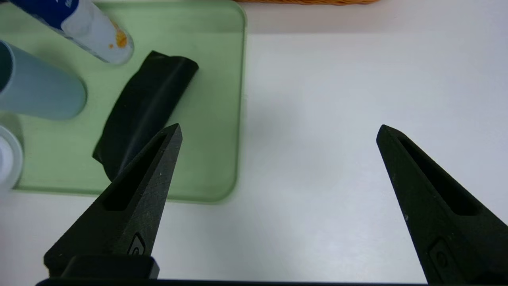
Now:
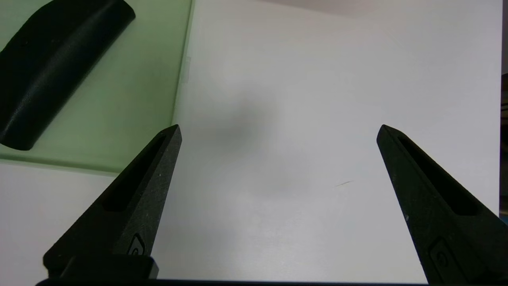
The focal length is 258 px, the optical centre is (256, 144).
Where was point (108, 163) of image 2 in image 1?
[191, 192]
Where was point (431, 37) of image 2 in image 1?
[489, 34]
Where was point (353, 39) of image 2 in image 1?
[400, 53]
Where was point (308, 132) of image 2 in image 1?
[362, 150]
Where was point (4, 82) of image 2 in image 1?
[115, 138]
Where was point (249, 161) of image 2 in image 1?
[308, 182]
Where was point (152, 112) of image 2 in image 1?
[221, 146]
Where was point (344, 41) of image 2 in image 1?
[390, 57]
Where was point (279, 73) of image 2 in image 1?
[329, 97]
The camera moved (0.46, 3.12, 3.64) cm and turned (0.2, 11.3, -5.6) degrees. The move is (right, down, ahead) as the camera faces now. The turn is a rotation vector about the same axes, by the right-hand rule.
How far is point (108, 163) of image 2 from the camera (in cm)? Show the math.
Same point in image 1: (191, 192)
Lens distortion: small
Without the rotation = (191, 192) rotated by (-0.2, -11.3, 5.6) degrees = (128, 187)
Shift in y = 187 - 163 = 24 px
Pixels from centre = 187 - 144 = 43 px
Depth = (focal length * move down - pixels from centre * move ahead) / shift = (258 * 3.12 - 43 * 3.64) / 24 = (804.96 - 156.52) / 24 = 648.44 / 24 = 27.0 cm
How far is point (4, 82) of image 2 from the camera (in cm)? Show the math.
Same point in image 1: (115, 138)
Lens distortion: small
Without the rotation = (115, 138) rotated by (-0.2, -11.3, 5.6) degrees = (41, 120)
Shift in y = 120 - 82 = 38 px
Pixels from centre = 120 - 144 = -24 px
Depth = (focal length * move down - pixels from centre * move ahead) / shift = (258 * 3.12 - (-24) * 3.64) / 38 = (804.96 - (-87.36)) / 38 = 892.32 / 38 = 23.5 cm
